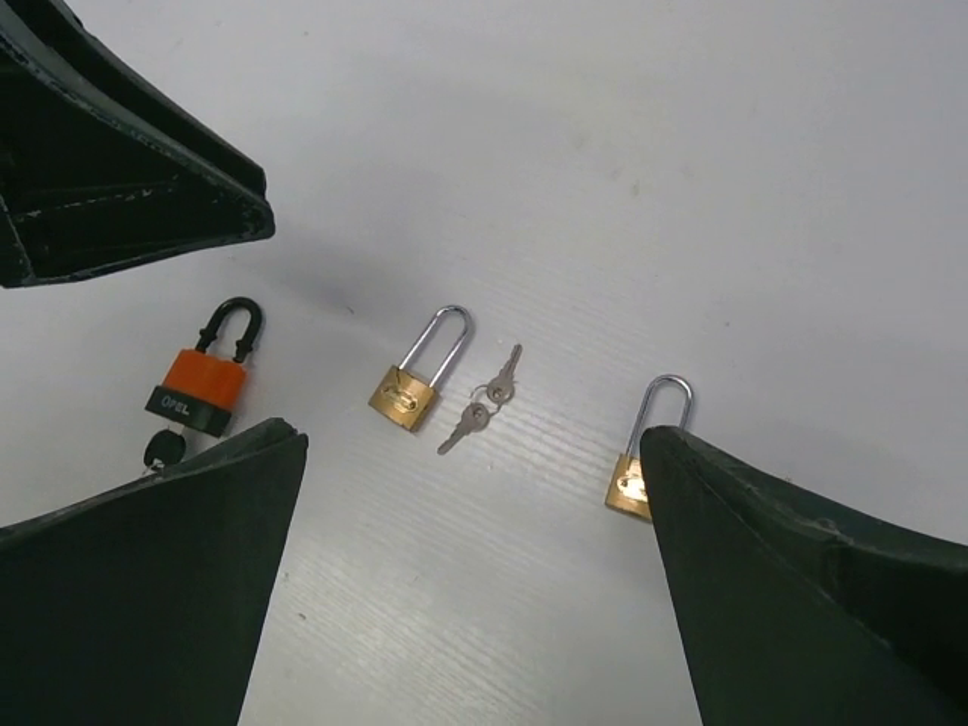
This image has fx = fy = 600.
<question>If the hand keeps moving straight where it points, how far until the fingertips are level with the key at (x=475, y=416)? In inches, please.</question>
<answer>Roughly 4.0 inches.</answer>
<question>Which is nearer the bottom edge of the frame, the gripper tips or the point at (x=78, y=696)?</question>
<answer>The point at (x=78, y=696) is closer to the bottom edge than the gripper tips.</answer>
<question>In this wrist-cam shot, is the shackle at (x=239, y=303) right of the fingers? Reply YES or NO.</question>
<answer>NO</answer>
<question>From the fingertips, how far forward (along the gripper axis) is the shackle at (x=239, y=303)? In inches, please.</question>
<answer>The shackle at (x=239, y=303) is 7.0 inches ahead.</answer>
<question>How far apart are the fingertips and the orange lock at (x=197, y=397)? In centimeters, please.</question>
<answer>I'd put it at 24.0 centimeters.</answer>
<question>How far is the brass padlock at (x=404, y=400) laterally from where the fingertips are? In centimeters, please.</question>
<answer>From here, 3.9 centimeters to the left.</answer>
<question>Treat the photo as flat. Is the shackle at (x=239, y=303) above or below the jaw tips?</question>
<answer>In the photo, the shackle at (x=239, y=303) is above the jaw tips.</answer>
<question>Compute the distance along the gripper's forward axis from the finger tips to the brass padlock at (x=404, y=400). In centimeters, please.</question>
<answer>Something like 10.8 centimeters.</answer>
